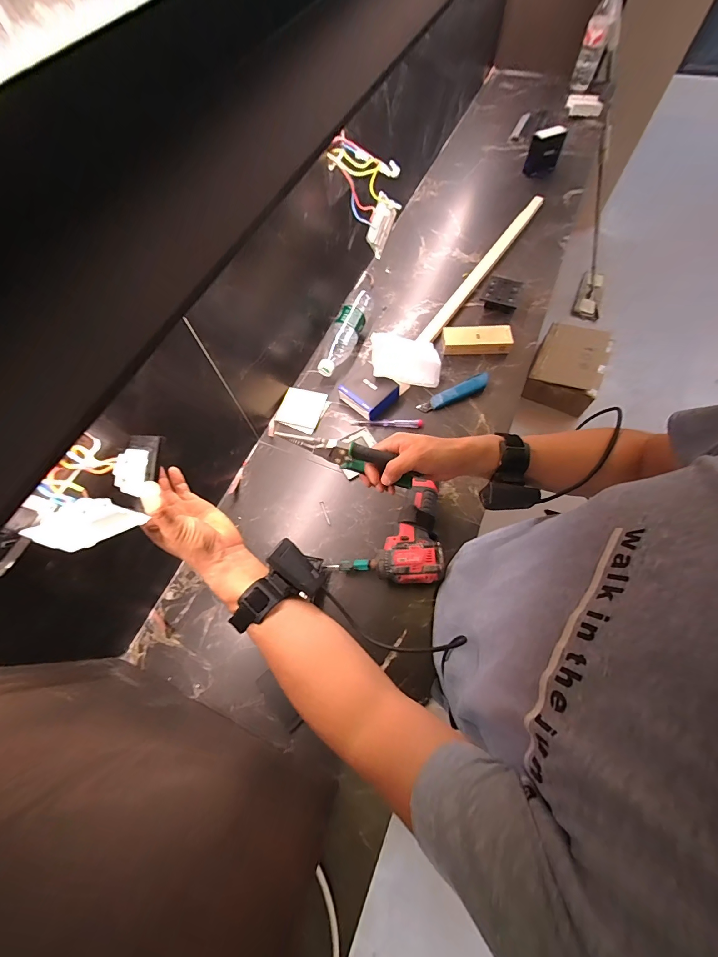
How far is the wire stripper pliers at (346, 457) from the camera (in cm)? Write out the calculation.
Edges: (277, 432), (417, 476)
Physical size parallel to the image plane ≈ 19.3 cm
Size in the image = √((417 − 277)² + (476 − 432)²) = 147 px
Focal length ≈ 350 px
Depth = focal length × physical size ÷ size in the image = 350 × 19.3 ÷ 147 = 46.0 cm
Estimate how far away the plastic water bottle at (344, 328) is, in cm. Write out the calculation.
Edges: (363, 289), (327, 377)
Physical size parallel to the image plane ≈ 21.5 cm
Size in the image = √((363 − 327)² + (377 − 289)²) = 95 px
Depth = focal length × physical size ÷ size in the image = 350 × 21.5 ÷ 95 = 79.2 cm
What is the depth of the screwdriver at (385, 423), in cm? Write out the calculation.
Edges: (355, 424), (423, 423)
Physical size parallel to the image plane ≈ 13.8 cm
Size in the image = √((423 − 355)² + (424 − 423)²) = 68 px
Depth = focal length × physical size ÷ size in the image = 350 × 13.8 ÷ 68 = 71.0 cm
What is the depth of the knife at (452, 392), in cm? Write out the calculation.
Edges: (416, 409), (489, 375)
Physical size parallel to the image plane ≈ 16.7 cm
Size in the image = √((489 − 416)² + (409 − 375)²) = 81 px
Depth = focal length × physical size ÷ size in the image = 350 × 16.7 ÷ 81 = 72.2 cm
